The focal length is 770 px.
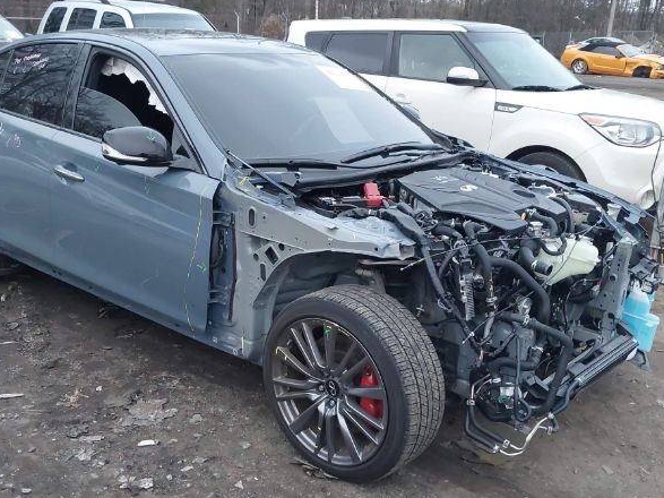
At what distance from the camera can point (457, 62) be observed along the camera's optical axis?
7871 mm

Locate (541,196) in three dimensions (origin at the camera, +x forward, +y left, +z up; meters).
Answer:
(4.05, -1.07, 0.27)

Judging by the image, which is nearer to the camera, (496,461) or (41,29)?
(496,461)

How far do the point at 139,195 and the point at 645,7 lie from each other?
68625 millimetres

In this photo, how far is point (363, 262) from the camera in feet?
11.1

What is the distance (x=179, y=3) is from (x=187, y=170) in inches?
1405

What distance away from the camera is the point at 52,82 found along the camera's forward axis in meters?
4.60

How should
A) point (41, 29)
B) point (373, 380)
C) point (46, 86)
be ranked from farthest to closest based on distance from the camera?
point (41, 29) > point (46, 86) > point (373, 380)

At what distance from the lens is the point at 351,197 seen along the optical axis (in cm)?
371

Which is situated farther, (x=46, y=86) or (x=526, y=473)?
(x=46, y=86)

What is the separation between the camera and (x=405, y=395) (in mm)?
3136

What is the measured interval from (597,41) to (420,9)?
20031 millimetres

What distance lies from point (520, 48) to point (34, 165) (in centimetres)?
553

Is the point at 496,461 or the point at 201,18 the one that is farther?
the point at 201,18

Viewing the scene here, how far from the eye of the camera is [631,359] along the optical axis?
4.13 meters

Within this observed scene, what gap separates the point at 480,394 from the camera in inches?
135

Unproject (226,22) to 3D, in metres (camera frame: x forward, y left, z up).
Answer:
(36.64, 5.00, 10.75)

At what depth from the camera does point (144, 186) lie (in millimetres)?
3876

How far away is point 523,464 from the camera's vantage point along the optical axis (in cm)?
371

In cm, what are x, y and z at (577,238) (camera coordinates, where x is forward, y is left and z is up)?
(377, -117, 5)

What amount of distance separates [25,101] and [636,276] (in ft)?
12.2

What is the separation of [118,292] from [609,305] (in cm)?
255

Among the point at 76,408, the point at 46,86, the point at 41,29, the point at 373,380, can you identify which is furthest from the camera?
the point at 41,29
